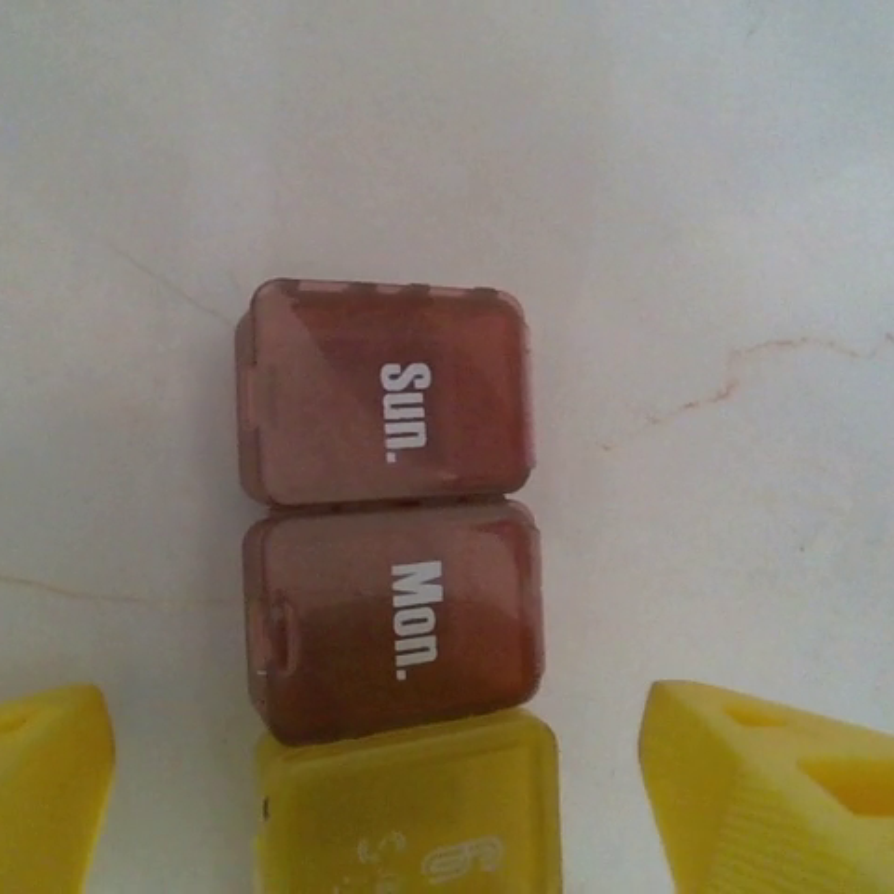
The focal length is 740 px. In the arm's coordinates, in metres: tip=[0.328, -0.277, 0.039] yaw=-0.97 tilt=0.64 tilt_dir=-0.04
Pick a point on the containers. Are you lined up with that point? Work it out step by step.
Containers: pixel (390, 561)
Going straight down, the gripper lands at: (374, 718)
Gap right in the picture ≈ 0.001 m
Gap up in the picture ≈ 0.020 m
Picture right, in the arm's axes = (cos(yaw), sin(yaw)) = (cos(-0.97), sin(-0.97)) = (0.565, -0.825)
Picture up, in the arm's axes = (-sin(yaw), cos(yaw)) = (0.825, 0.565)
Move = gap right × picture right + gap up × picture up = 0.001 × (0.565, -0.825) + 0.020 × (0.825, 0.565) = (0.017, 0.010) m
New position = tip + move = (0.328, -0.277) + (0.017, 0.010) = (0.345, -0.267) m
Length of the move = √(0.017² + 0.010²) = 0.01972 m
Lined up (within 0.02 m)? 0.01972 < 0.02, so yes
